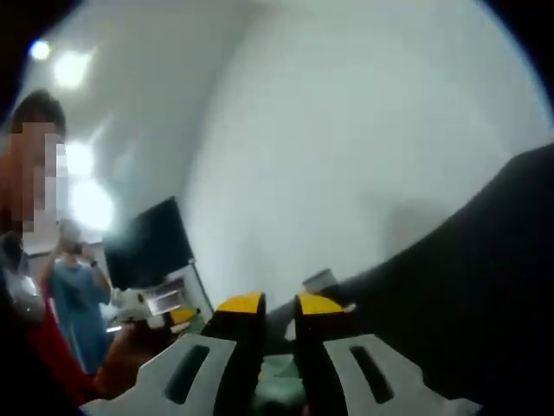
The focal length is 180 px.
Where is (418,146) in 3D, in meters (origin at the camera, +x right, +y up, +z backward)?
(0.415, 0.184, -0.409)

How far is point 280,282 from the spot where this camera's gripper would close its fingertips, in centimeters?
97.6

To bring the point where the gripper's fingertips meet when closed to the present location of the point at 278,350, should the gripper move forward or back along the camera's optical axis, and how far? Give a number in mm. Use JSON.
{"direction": "forward", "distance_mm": 153}

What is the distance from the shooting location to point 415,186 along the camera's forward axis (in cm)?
44.2

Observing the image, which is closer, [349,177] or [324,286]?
[324,286]

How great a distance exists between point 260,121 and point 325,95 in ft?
1.389

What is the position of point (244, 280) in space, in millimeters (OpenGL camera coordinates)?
(-278, -581, -1368)

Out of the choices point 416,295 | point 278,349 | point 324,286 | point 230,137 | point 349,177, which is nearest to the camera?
point 416,295

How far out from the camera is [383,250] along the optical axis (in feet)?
1.824

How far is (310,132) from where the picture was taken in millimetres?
702

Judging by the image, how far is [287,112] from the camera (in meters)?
0.768

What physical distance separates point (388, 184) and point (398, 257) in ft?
0.766

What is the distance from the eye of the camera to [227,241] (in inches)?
57.72

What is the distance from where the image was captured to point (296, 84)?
693 millimetres

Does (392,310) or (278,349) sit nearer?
(392,310)

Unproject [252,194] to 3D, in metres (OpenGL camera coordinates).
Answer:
(-0.161, 0.078, -1.082)

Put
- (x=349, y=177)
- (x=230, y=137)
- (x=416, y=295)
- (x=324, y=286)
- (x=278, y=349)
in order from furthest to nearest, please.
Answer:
(x=230, y=137)
(x=349, y=177)
(x=324, y=286)
(x=278, y=349)
(x=416, y=295)

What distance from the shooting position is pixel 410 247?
0.451 meters

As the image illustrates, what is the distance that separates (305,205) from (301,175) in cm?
13.3

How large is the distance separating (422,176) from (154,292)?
127.7 cm

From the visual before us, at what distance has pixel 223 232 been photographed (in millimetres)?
1483

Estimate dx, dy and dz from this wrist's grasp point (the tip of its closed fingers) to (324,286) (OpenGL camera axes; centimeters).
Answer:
(10.4, -14.8, -30.5)

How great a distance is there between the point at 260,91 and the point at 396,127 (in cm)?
74.7

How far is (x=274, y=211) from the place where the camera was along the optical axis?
37.64 inches

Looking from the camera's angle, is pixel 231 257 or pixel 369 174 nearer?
pixel 369 174

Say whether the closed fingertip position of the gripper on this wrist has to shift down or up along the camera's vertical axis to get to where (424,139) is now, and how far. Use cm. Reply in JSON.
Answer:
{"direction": "up", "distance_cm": 25.5}

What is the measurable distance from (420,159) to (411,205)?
0.484 ft
